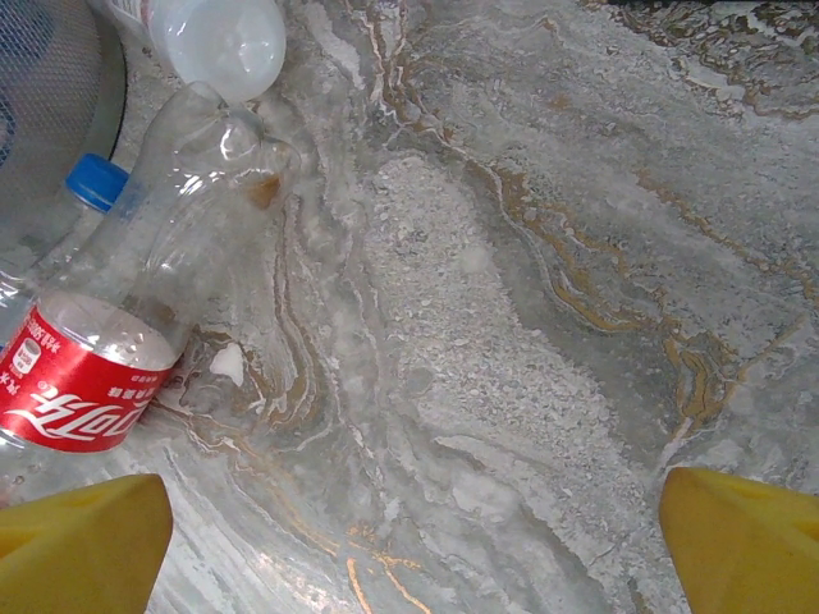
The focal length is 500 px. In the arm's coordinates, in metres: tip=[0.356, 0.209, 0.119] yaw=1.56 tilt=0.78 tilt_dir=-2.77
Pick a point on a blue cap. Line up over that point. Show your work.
Blue cap: pixel (95, 179)
Where the gripper would land: (512, 470)
Offset right in the picture ≈ -0.181 m
Offset up in the picture ≈ 0.135 m
Picture right, in the arm's axes = (cos(yaw), sin(yaw)) = (cos(1.56), sin(1.56)) = (0.011, 1.000)
Picture up, in the arm's axes = (-sin(yaw), cos(yaw)) = (-1.000, 0.011)
Move = offset right × picture right + offset up × picture up = -0.181 × (0.011, 1.000) + 0.135 × (-1.000, 0.011) = (-0.137, -0.180) m
New position = tip + move = (0.356, 0.209) + (-0.137, -0.180) = (0.219, 0.029) m
Distance to move = √((-0.137)² + (-0.180)²) = 0.226 m
Lined up before moving (within 0.02 m)? 0.226 ≥ 0.02, so no
